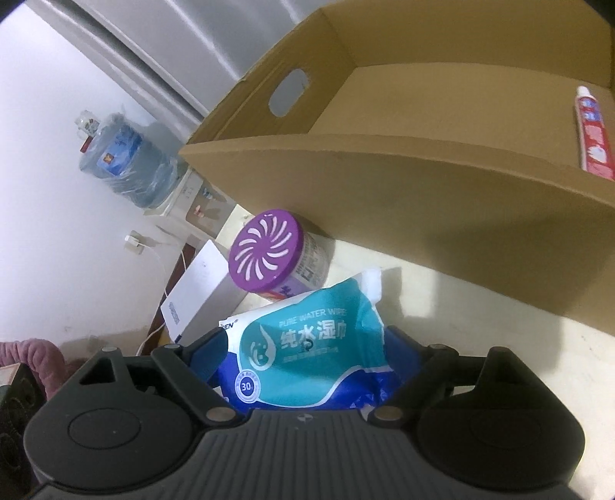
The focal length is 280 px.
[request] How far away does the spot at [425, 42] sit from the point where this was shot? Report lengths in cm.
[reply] 25.4 cm
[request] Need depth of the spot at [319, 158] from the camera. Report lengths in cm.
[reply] 13.0 cm
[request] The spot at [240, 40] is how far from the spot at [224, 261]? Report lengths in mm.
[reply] 476 mm
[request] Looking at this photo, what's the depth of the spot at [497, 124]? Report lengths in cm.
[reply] 20.4 cm
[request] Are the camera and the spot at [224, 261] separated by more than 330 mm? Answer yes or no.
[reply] No
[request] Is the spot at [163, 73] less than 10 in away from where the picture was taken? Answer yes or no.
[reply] No
